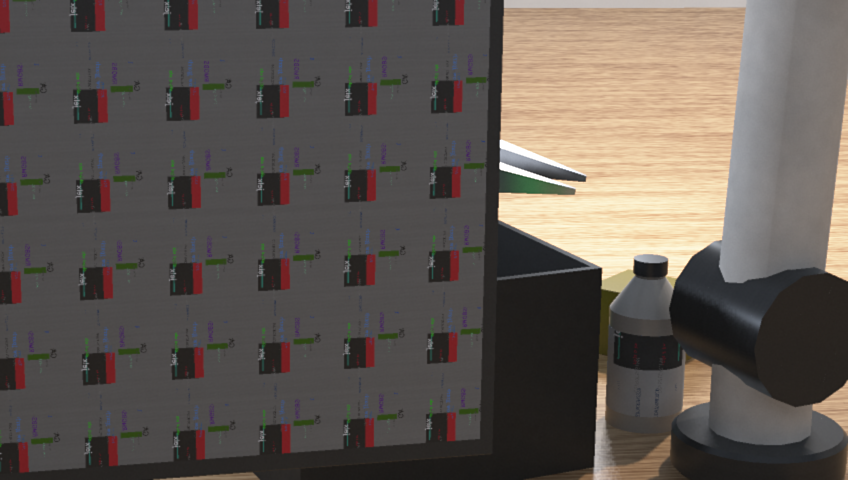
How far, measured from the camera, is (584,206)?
7.799 feet

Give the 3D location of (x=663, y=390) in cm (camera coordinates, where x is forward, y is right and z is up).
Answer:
(154.0, 20.6, -13.0)

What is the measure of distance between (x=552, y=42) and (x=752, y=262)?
2.52m

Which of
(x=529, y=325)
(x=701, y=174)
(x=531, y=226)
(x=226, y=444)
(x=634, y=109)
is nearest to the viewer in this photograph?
(x=226, y=444)

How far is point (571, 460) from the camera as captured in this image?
145.8 cm

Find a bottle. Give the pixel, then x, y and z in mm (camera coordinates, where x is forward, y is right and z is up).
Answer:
[644,353], at (1530, 189, -97)

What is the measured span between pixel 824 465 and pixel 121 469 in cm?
58.5

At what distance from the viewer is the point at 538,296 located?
4.616 ft

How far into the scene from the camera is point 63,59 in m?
1.05

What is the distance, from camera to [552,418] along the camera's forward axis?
4.724 feet

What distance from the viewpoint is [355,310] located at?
1.13 metres

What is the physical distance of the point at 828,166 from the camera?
54.57 inches

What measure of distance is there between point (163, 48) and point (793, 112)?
1.742 feet

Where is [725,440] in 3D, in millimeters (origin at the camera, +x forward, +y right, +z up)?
(1436, 242, -161)

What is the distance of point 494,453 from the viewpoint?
1.42 meters

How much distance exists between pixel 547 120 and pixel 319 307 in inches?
74.33

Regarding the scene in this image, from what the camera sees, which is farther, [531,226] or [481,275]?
[531,226]

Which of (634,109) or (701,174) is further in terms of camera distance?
(634,109)
